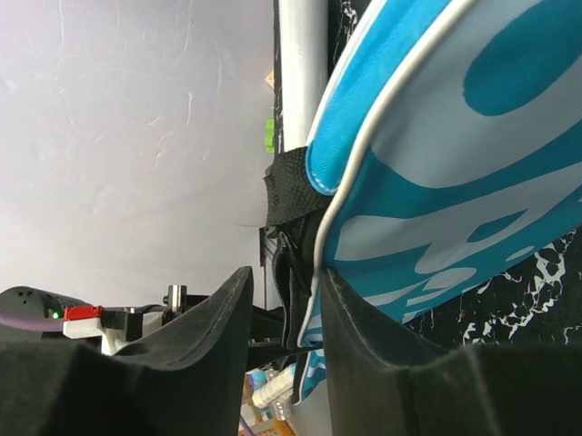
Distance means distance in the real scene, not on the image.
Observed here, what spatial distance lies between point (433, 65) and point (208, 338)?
0.07m

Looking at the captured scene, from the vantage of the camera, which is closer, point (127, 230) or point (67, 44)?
point (67, 44)

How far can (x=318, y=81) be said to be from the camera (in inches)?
20.38

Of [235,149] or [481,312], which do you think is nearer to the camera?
[481,312]

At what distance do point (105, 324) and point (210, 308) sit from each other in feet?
0.48

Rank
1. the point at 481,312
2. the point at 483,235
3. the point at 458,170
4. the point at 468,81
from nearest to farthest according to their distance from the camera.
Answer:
the point at 468,81
the point at 458,170
the point at 483,235
the point at 481,312

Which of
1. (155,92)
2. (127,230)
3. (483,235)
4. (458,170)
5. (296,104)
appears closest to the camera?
(458,170)

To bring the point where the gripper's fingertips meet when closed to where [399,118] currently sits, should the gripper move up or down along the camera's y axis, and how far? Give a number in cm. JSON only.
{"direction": "up", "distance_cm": 4.5}

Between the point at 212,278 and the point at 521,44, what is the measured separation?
0.83 metres

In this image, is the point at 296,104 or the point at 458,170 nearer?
the point at 458,170

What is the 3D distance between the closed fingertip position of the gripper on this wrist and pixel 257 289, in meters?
0.79

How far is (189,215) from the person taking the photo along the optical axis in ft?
2.60

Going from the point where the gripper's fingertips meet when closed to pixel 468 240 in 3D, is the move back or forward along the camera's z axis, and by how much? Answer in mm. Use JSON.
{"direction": "forward", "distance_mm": 24}

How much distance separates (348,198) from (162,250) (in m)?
0.74

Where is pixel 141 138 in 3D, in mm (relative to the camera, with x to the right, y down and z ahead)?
(-267, -142, 701)

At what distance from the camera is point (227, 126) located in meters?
0.76

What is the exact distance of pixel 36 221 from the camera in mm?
672

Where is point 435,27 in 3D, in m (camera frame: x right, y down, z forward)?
(0.028, -0.037, 0.076)

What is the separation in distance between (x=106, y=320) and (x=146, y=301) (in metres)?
0.64

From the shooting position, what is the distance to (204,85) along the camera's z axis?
0.72 meters

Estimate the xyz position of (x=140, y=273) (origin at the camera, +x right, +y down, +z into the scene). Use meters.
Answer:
(-0.304, 0.113, 0.790)

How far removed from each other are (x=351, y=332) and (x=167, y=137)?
2.303 ft

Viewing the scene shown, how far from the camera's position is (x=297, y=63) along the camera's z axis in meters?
0.51

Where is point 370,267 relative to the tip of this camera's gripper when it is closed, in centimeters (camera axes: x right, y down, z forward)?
(3.3, -0.2, 0.5)

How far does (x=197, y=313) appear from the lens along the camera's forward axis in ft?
0.31

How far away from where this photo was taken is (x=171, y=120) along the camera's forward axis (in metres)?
0.71

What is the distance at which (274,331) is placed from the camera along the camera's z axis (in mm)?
307
